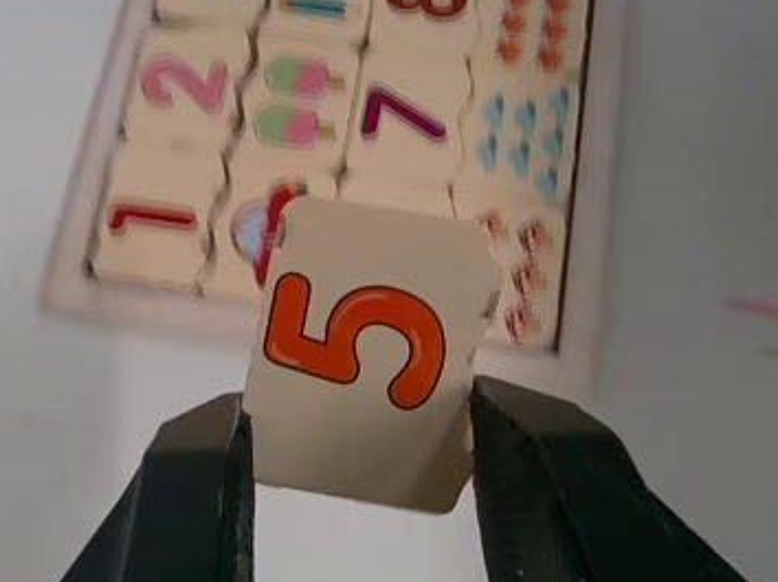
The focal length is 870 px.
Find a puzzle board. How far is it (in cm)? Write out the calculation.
Pixel: (372, 16)
Opposite edges: (121, 19), (615, 100)
Size in the image = √((615 − 121)² + (100 − 19)²) = 501 px
Actual size ≈ 12.8 cm
Distance = focal length × actual size / size in the image = 870 × 12.8 / 501 = 22.2 cm
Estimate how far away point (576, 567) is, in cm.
6.7
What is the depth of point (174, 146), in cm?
21.2
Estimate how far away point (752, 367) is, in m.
0.196
